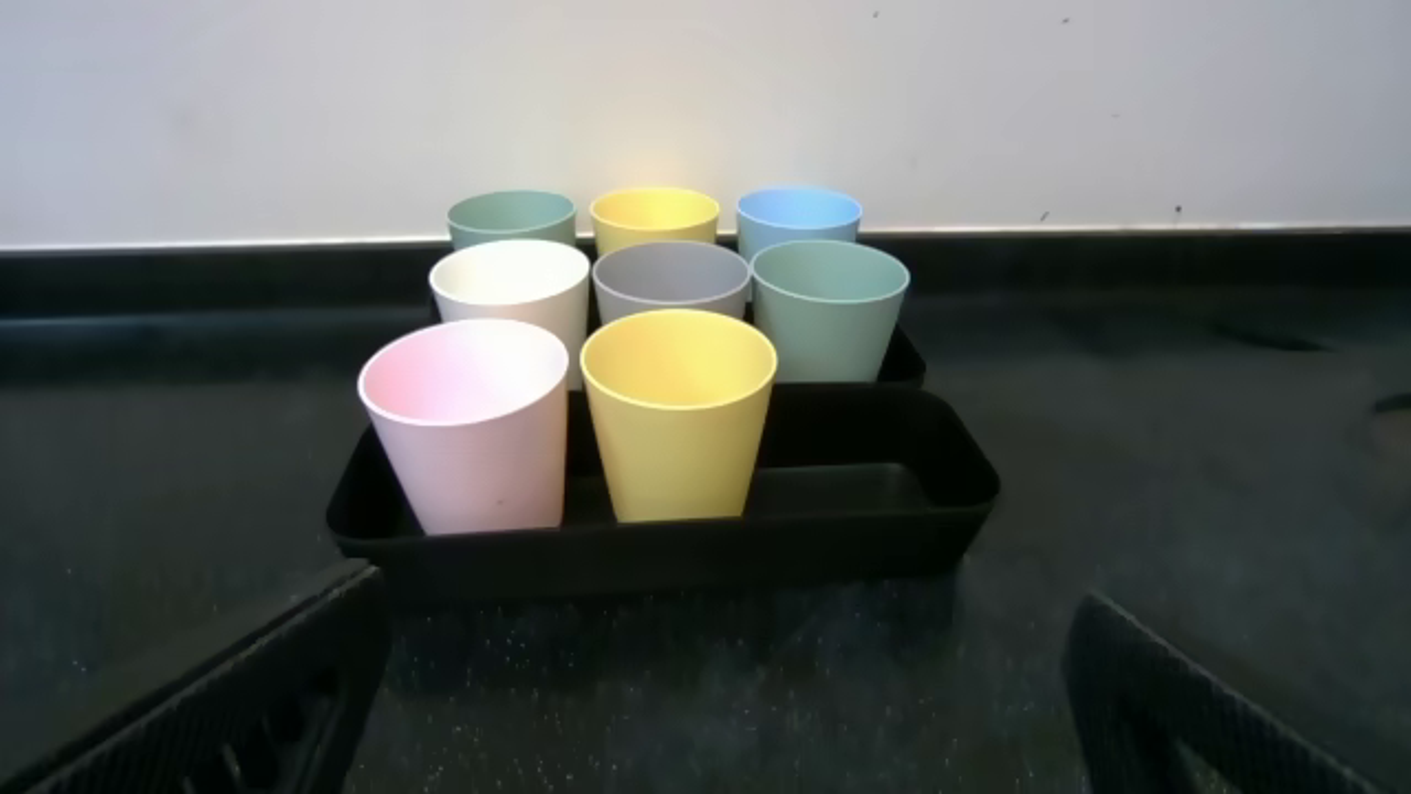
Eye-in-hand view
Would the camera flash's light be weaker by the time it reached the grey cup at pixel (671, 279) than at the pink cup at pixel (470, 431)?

Yes.

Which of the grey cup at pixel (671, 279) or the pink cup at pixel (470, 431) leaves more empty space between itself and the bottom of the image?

The grey cup.

